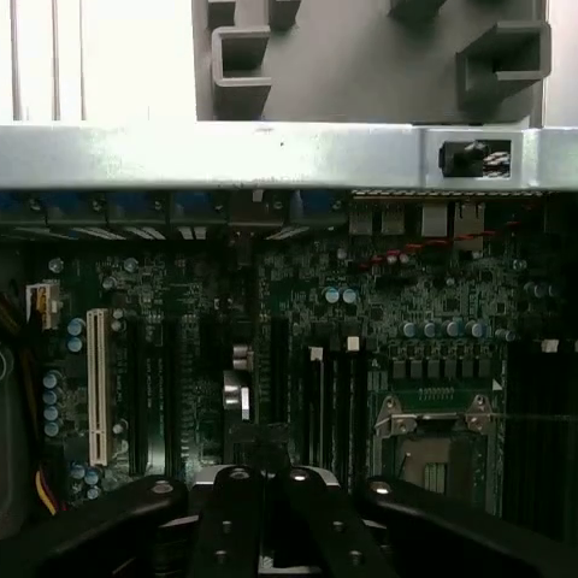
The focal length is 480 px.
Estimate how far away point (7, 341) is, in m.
0.205
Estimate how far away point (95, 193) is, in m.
0.156
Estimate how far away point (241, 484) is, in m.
0.106
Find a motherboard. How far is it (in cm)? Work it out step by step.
Location: (343, 349)
Edge pixels: (46, 357), (507, 357)
Size in pixels = 507 - 46 = 461 px
Actual size ~ 27.2 cm
Distance = focal length * actual size / size in pixels = 480 * 27.2 / 461 = 28.3 cm
